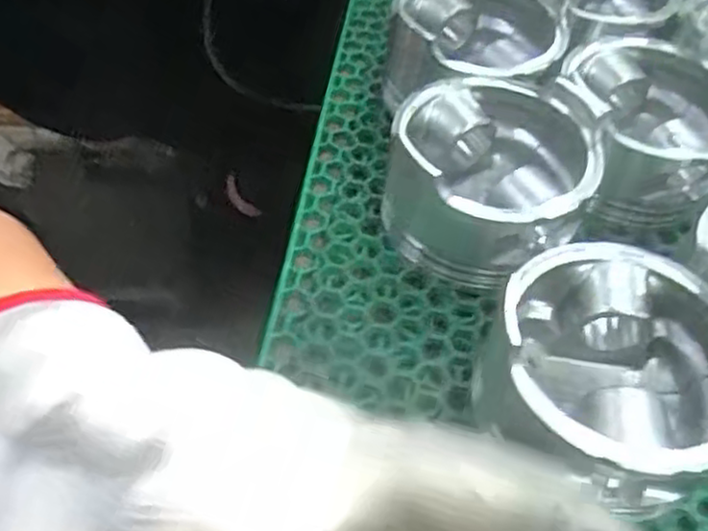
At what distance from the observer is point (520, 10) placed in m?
0.340

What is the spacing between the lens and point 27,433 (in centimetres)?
16.7

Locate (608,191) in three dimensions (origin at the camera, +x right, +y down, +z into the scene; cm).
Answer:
(10.5, -3.1, 29.5)

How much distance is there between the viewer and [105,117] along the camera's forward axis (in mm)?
772

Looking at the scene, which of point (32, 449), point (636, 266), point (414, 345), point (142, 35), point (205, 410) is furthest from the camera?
point (142, 35)

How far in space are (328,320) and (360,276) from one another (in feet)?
0.082

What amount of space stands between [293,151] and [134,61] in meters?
0.176

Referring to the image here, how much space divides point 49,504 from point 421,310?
15.4 cm

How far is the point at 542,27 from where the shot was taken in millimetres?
331

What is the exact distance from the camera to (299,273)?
283 mm

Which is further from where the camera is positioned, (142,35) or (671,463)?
(142,35)

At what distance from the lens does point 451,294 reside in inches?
11.03

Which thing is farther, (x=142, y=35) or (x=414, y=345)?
(x=142, y=35)

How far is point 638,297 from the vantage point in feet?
0.767

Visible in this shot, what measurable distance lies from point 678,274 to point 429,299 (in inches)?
3.50

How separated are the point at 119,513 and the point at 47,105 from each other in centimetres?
70.1

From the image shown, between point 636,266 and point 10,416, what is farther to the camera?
point 636,266

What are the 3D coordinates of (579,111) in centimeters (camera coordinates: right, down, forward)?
(9.0, -6.1, 28.3)

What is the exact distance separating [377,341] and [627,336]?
0.287ft

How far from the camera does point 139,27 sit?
2.110 feet

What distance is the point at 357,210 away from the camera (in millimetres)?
302

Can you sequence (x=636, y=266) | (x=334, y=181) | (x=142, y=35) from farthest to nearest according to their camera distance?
(x=142, y=35) → (x=334, y=181) → (x=636, y=266)

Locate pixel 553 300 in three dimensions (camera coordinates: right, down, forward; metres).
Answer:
(0.069, 0.012, 0.250)
